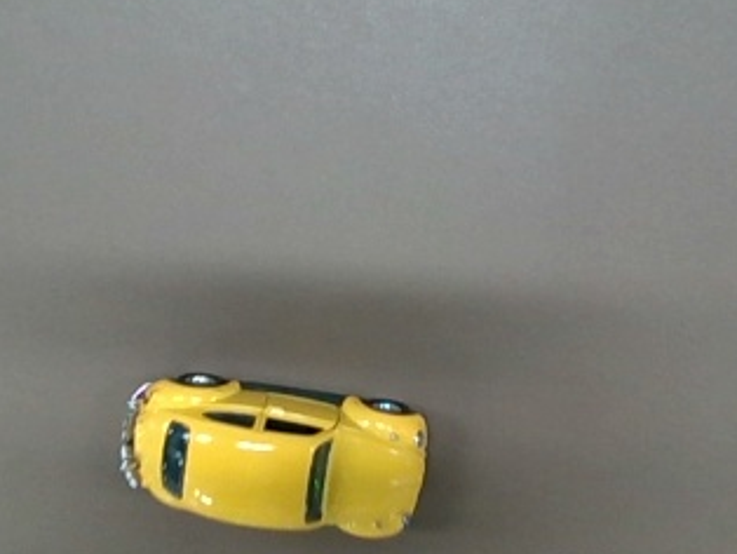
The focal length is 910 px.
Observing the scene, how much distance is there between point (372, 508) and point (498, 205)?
0.116 metres

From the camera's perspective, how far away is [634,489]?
346 mm

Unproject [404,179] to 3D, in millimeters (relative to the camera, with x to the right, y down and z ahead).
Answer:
(13, -35, 327)

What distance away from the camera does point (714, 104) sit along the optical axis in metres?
0.322

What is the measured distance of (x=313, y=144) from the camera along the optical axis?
325 mm

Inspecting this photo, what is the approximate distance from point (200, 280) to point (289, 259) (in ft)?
0.111

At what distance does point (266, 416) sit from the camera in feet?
1.037

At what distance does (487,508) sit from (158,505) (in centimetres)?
12.5

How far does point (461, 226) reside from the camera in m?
0.330

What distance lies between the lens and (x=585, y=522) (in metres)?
0.349

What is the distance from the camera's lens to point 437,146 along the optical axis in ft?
1.066

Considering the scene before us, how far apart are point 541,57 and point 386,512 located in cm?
17.0

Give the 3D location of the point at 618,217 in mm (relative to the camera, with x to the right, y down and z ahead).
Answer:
(90, -22, 329)

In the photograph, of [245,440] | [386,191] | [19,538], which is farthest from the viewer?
[19,538]

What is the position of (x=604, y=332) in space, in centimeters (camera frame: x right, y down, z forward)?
(8.7, 2.0, 33.6)

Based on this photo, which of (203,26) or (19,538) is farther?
(19,538)

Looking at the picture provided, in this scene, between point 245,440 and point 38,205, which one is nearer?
point 245,440

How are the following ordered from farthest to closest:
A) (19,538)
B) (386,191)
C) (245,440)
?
(19,538), (386,191), (245,440)

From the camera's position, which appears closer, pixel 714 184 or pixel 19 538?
pixel 714 184

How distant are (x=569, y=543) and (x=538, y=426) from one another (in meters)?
0.048

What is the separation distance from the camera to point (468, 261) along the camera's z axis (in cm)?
33.2

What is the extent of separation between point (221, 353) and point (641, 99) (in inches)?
7.00

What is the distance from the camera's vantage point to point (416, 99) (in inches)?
12.69
